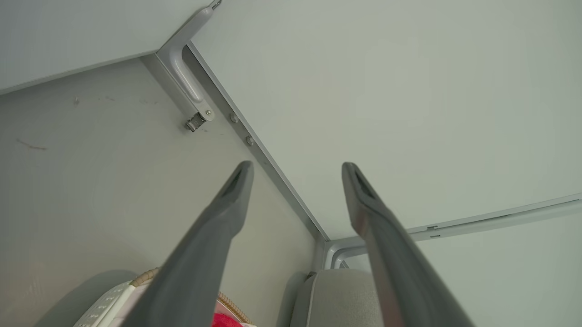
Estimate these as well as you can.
If I'm looking through this camera, how far away is the point at x=128, y=88? A rough figure will do.
Answer:
510 millimetres
Find the distance between the point at x=428, y=207 and the camera. A rough figure will do.
Answer:
749 millimetres
How far back from the point at x=304, y=44 is the point at x=279, y=269 along the optical axis? A rough figure will do.
Answer:
189 millimetres
Out of the point at x=343, y=217 and the point at x=499, y=102, which one is the farther away?
Answer:
the point at x=343, y=217
